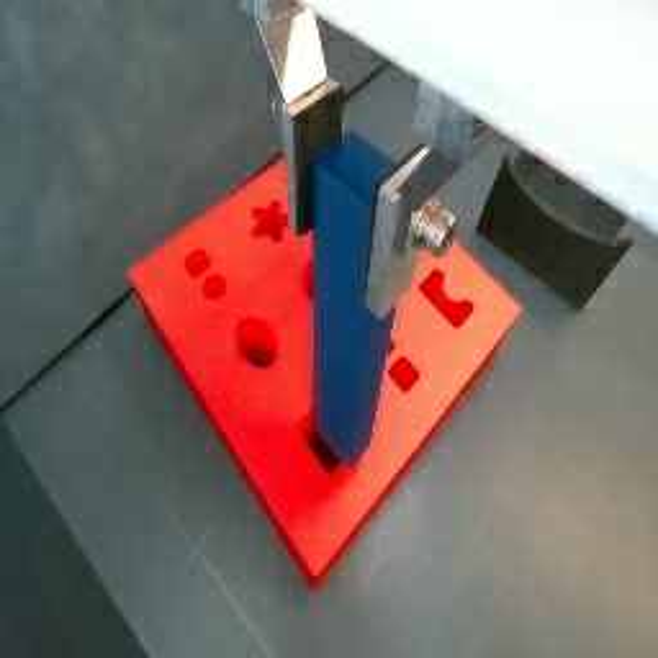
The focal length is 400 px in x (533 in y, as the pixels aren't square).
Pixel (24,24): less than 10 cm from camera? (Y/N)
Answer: N
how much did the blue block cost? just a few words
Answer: can't tell from a photo
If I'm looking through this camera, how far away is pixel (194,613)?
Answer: 27.2 cm
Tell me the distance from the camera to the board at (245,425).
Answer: 27.7 cm
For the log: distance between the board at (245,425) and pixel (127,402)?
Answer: 12.2 cm
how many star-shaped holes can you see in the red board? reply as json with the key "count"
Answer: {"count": 1}
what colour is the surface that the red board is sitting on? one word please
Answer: grey
